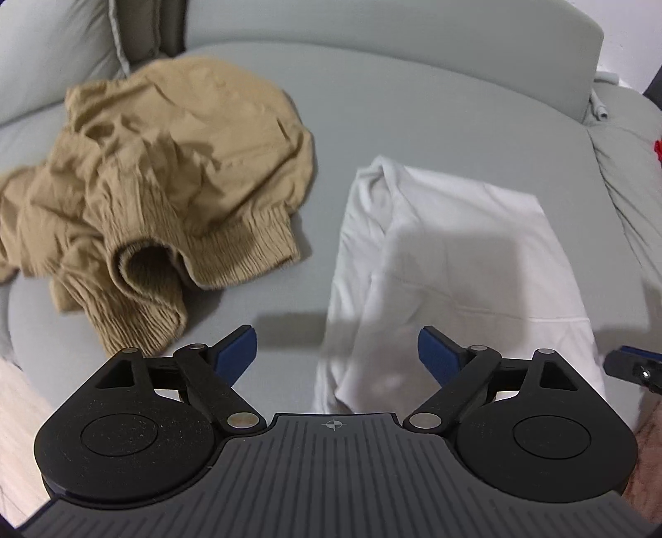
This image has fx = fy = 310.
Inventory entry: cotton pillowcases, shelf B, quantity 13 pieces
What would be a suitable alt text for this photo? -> A robot gripper faces a sofa with a crumpled garment and a folded white cloth lying on it.
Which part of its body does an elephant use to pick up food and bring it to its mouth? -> An elephant uses its trunk to pick up food.
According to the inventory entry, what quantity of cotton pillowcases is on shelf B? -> There are 13 pieces of cotton pillowcases on shelf B.
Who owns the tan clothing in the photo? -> Can't tell from the photo.
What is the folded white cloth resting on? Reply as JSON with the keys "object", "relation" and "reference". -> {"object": "folded white cloth", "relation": "on", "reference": "grey sofa seat"}
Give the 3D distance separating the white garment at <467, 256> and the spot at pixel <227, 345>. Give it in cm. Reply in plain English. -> It's about 19.2 centimetres.
